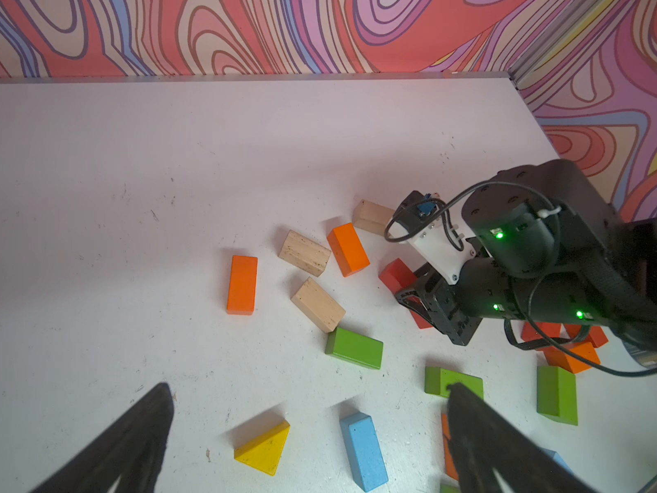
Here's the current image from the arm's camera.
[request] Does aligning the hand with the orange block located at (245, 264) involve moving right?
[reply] Nope
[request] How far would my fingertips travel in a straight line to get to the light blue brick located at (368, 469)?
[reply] 256 mm
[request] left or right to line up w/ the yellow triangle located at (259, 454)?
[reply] Left
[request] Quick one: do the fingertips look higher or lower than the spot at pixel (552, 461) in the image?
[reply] Higher
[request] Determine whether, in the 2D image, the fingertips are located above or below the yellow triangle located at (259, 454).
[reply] Above
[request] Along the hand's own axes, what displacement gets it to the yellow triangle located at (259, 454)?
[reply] 45 mm to the left, then 200 mm down, then 87 mm forward
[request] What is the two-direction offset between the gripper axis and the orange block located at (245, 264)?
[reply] 70 mm to the left, then 78 mm down
